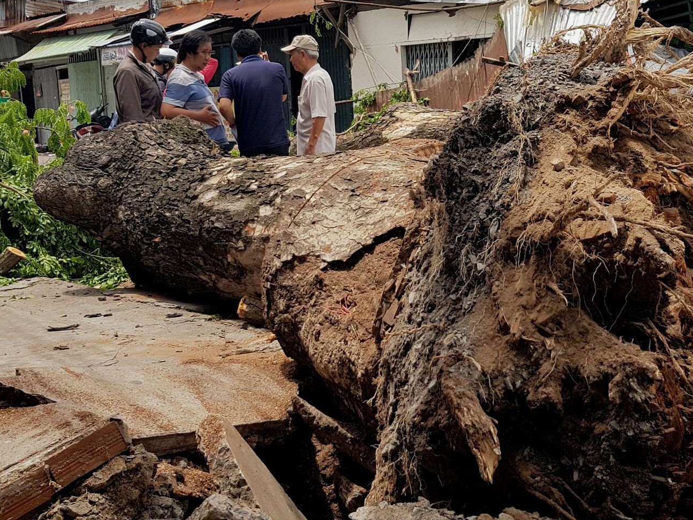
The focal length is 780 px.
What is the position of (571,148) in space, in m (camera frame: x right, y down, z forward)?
(0.74, -0.37, 2.51)

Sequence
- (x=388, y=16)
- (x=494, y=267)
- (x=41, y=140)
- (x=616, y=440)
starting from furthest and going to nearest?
(x=41, y=140)
(x=388, y=16)
(x=494, y=267)
(x=616, y=440)

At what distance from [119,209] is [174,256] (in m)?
0.65

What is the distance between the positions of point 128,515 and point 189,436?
19.1 inches

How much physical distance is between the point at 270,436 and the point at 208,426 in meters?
0.39

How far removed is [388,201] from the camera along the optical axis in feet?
14.6

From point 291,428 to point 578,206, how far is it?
2.11 metres

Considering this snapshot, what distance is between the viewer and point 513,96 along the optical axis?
285 cm

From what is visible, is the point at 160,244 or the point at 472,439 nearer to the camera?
the point at 472,439

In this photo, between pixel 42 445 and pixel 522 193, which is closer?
pixel 522 193

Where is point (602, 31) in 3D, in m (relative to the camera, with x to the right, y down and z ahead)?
(0.94, -0.84, 2.80)

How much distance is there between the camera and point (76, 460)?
290cm

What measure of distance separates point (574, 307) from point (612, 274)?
5.6 inches

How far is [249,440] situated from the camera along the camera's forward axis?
12.1 ft

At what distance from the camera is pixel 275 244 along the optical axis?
14.8ft

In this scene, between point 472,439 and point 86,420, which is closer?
point 472,439

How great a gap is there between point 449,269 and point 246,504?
1.10 meters

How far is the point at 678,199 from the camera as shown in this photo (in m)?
2.52

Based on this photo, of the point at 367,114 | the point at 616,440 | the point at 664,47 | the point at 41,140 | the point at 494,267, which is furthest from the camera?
the point at 41,140

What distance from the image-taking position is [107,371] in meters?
4.23

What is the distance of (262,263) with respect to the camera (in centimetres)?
534

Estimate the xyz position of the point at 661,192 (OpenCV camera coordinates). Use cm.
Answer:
(102, -22, 245)

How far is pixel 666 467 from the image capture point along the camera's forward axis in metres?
2.01
